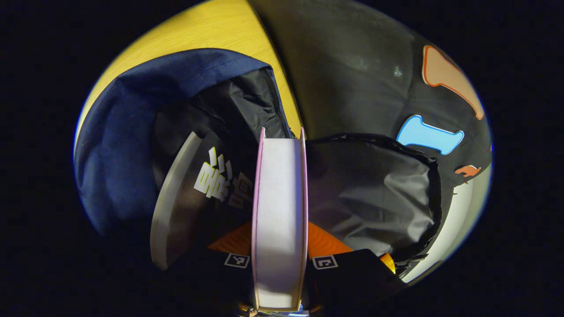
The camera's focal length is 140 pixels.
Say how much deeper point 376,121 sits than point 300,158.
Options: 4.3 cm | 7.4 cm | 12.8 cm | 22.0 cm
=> 22.0 cm
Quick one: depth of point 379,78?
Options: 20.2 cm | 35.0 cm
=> 20.2 cm
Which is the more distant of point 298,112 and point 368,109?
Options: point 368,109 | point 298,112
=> point 298,112
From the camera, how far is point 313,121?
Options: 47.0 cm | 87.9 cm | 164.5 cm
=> 47.0 cm
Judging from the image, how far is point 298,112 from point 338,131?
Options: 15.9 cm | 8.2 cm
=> 15.9 cm
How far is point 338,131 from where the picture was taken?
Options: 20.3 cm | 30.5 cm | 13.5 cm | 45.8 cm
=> 45.8 cm
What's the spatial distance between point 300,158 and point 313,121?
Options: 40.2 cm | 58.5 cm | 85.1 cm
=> 40.2 cm
